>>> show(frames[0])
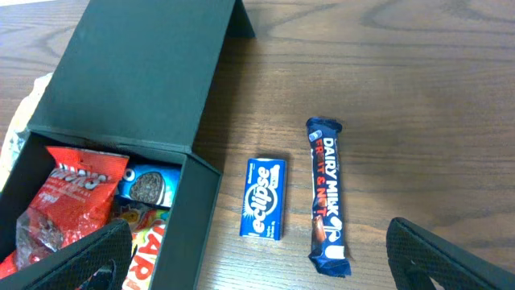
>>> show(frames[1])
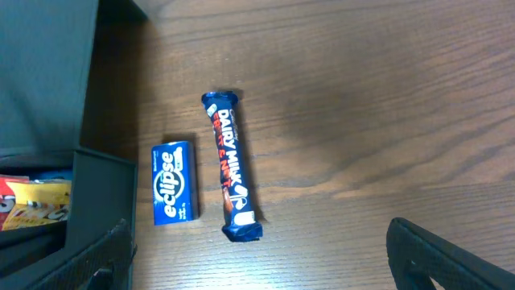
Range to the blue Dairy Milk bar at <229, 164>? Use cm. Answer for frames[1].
24.1 cm
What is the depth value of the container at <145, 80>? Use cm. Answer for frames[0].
25.9 cm
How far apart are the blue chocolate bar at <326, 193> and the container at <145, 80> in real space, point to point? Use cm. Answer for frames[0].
20.6 cm
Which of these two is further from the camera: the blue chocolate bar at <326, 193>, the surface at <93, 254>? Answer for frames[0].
the blue chocolate bar at <326, 193>
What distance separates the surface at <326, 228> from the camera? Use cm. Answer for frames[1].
23.8 cm
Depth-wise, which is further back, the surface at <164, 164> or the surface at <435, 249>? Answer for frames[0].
the surface at <164, 164>
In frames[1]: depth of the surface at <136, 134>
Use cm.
29.5 cm
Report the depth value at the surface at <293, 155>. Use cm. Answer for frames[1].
25.9 cm
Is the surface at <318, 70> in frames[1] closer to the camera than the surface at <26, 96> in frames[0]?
yes
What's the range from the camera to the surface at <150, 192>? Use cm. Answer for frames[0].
26.1 cm
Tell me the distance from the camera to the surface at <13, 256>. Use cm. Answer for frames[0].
25.7 cm
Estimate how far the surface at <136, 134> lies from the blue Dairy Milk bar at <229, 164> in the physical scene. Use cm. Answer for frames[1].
12.7 cm
